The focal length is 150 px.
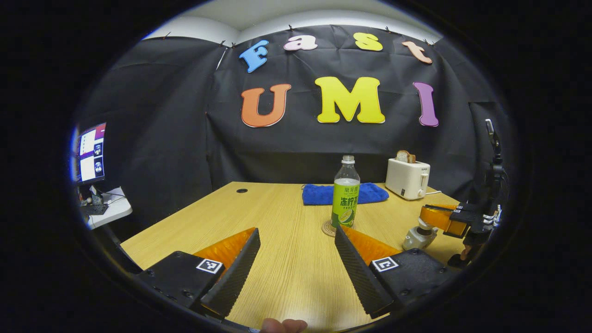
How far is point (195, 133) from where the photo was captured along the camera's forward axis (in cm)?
69.1

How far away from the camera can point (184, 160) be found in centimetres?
64.1

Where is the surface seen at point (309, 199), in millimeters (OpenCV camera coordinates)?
(49, 117, 517)

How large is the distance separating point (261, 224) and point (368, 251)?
12.99 inches

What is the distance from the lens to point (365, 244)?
0.330 feet

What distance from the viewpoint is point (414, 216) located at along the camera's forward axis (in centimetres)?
33.3

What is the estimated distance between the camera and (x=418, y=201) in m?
0.422

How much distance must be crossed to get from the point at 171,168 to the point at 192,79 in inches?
25.34

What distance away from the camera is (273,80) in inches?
26.60

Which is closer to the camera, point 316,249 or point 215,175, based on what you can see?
point 316,249

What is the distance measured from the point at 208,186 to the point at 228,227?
0.566 meters

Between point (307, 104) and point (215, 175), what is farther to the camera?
point (215, 175)

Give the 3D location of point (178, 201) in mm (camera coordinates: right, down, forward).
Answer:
(-638, 195, 597)

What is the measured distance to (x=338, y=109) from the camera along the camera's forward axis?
63.4cm

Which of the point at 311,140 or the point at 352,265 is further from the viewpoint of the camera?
the point at 311,140

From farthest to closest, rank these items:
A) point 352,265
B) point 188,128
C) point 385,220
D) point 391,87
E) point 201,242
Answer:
point 188,128 > point 391,87 > point 385,220 > point 201,242 > point 352,265

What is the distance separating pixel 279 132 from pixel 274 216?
0.469 metres

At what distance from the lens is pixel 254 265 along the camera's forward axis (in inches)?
8.50

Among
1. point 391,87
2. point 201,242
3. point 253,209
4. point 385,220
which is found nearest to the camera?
point 201,242

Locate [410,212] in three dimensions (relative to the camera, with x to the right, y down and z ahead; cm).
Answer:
(37.7, 15.8, 35.9)

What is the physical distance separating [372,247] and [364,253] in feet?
0.037

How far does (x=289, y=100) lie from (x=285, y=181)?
474 millimetres

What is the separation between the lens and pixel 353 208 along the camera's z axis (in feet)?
0.996
